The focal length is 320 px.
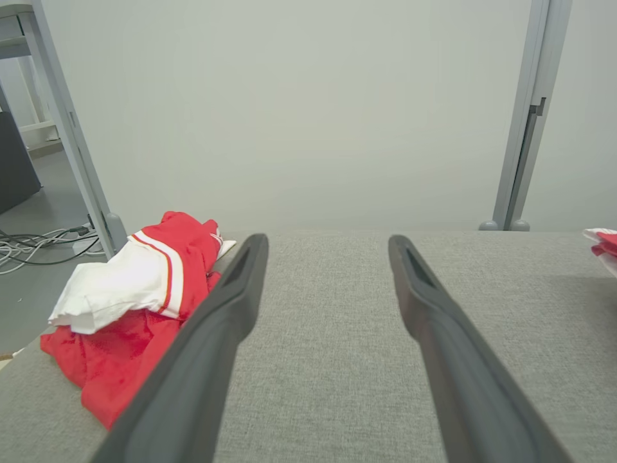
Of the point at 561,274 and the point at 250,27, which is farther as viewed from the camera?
the point at 250,27

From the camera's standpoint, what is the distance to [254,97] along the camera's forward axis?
651 mm

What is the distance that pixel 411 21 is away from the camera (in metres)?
0.53

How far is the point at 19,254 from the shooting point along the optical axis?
1.21m

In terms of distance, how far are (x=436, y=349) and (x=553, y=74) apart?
2.264ft

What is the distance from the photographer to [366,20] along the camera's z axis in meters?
0.54

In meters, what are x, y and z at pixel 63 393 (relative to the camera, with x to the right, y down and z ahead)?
(-0.181, 0.121, 0.245)

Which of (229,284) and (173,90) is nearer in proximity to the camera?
(229,284)

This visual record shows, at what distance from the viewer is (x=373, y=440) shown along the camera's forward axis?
18.5 cm

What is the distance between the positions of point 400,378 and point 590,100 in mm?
652

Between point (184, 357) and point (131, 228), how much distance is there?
3.083ft

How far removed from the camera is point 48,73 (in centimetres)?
76.1

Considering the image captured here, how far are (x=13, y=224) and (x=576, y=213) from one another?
6.835 ft

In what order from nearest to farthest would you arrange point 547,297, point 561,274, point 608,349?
point 608,349 → point 547,297 → point 561,274

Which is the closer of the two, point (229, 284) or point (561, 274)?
point (229, 284)

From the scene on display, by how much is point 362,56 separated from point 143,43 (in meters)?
0.45

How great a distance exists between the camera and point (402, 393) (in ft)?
0.68

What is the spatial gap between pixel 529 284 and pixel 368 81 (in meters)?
0.47

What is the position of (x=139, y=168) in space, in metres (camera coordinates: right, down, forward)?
(-0.408, -0.154, 0.794)

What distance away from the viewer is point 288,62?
0.60 meters

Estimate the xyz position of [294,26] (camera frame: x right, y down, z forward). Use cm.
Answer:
(-2.7, -38.1, 57.2)

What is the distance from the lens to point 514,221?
65.9 cm

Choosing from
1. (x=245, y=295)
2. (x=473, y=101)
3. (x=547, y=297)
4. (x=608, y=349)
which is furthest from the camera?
(x=473, y=101)
